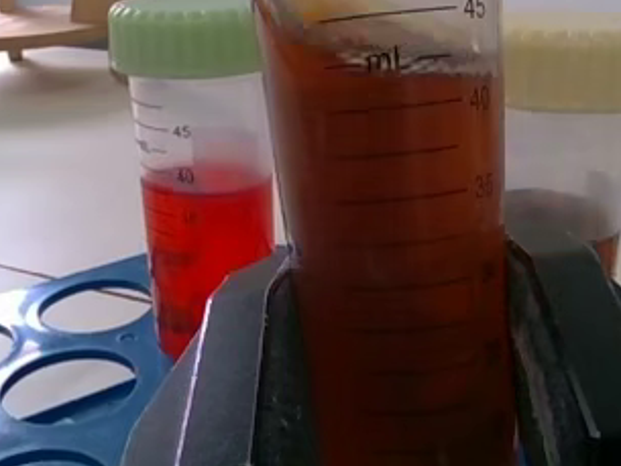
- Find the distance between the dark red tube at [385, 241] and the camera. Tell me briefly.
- The camera is separated from the dark red tube at [385, 241] by 84 mm.
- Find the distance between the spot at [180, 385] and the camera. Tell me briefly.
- The camera is separated from the spot at [180, 385] by 75 mm.
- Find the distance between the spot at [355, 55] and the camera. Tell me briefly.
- The camera is separated from the spot at [355, 55] by 80 mm.
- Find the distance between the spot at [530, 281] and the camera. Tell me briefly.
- The camera is separated from the spot at [530, 281] by 83 mm.
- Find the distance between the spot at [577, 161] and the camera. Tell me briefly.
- The camera is separated from the spot at [577, 161] by 135 mm.
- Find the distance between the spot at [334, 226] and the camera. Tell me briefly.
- The camera is separated from the spot at [334, 226] by 85 mm.
